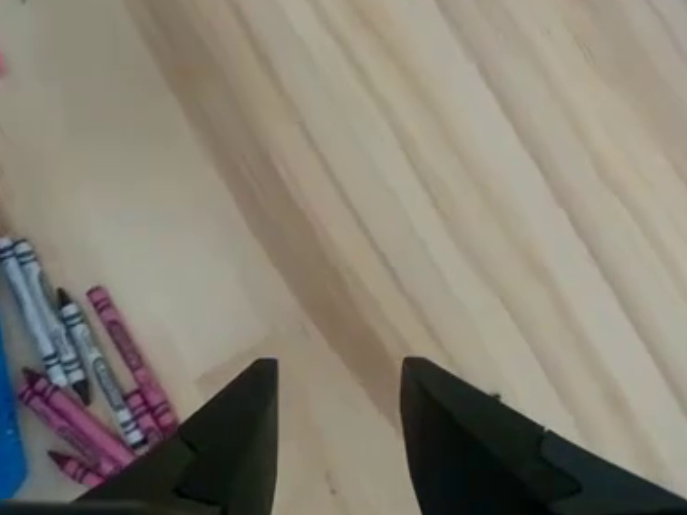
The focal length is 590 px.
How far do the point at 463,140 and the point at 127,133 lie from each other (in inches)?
6.95

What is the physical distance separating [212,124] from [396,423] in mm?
181

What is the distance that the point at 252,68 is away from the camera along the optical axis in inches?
12.32

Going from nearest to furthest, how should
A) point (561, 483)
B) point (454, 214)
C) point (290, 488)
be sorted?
point (561, 483)
point (290, 488)
point (454, 214)

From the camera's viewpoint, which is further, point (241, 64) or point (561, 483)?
point (241, 64)

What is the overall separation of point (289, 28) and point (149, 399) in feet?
0.68

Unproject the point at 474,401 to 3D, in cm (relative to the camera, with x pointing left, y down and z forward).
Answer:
(-1.9, 2.1, 8.7)

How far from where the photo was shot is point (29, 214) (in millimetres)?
297

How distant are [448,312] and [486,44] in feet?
0.47

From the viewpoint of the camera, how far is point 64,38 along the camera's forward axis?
1.012ft

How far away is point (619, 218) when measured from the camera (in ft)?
1.04

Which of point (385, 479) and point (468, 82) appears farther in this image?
point (468, 82)

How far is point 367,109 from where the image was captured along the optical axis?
1.031 ft

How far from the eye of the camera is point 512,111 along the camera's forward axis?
0.32m

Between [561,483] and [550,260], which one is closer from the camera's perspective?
[561,483]

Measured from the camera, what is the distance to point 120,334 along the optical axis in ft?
0.95

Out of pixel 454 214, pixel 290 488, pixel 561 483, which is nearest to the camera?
pixel 561 483

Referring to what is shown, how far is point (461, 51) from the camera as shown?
12.63 inches

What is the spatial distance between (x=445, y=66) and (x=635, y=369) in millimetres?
183

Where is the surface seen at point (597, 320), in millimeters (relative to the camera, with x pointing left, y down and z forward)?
(-128, 32, 310)

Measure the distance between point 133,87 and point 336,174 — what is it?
4.65 inches

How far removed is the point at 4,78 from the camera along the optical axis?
0.997 feet

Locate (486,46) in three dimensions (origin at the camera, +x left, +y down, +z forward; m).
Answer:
(-0.075, -0.111, 0.322)
